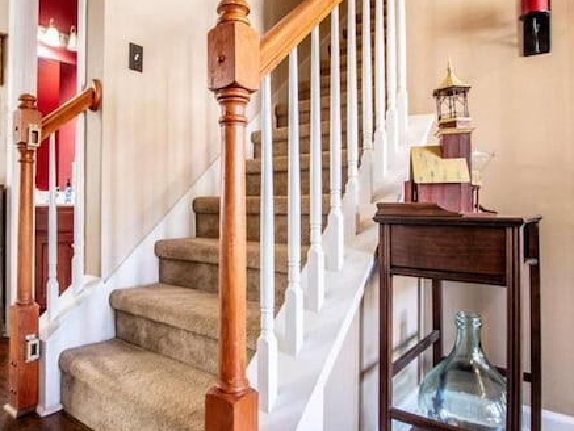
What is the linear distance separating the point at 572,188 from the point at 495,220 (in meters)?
0.76

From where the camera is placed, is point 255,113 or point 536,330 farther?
point 255,113

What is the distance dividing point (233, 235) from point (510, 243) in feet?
2.39

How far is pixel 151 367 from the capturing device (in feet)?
4.90

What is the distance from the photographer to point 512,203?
1826mm

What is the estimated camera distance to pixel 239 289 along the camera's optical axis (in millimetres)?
941

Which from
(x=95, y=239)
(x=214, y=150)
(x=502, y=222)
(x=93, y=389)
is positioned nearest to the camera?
(x=502, y=222)

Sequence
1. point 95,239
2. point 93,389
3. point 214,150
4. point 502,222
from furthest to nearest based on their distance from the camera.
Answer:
1. point 214,150
2. point 95,239
3. point 93,389
4. point 502,222

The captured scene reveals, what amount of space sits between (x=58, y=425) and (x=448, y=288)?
169cm

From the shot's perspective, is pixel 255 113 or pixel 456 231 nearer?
pixel 456 231

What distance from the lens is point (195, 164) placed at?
2.25m

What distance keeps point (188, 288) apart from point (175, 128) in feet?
2.76

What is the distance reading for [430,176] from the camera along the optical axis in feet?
4.33

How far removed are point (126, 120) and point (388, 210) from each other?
4.15 ft

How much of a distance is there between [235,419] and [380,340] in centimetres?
56

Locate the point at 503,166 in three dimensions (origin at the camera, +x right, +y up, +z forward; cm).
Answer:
(88, 21, 184)

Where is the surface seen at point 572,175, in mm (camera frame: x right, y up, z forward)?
(1063, 155, 1720)

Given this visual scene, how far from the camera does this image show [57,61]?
3.83 metres

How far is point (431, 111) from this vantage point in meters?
1.97

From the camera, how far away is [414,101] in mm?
2012

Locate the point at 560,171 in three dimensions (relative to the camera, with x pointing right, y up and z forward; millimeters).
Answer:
(1032, 172, 1736)

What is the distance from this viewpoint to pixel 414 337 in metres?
1.82
